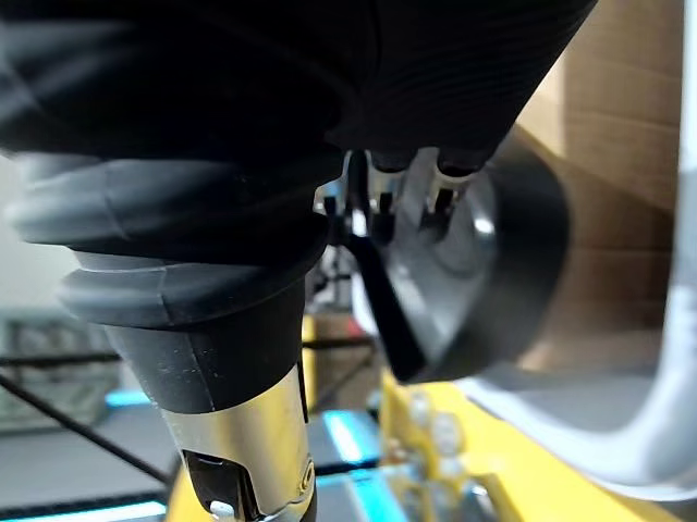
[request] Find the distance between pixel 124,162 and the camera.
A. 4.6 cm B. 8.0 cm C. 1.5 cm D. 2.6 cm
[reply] A. 4.6 cm
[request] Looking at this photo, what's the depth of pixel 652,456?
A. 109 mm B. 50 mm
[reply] A. 109 mm
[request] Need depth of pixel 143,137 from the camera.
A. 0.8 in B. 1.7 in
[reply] B. 1.7 in
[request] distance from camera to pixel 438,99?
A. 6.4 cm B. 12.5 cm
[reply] A. 6.4 cm
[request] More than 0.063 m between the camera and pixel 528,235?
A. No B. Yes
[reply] B. Yes
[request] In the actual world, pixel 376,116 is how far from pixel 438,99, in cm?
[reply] 1.2 cm
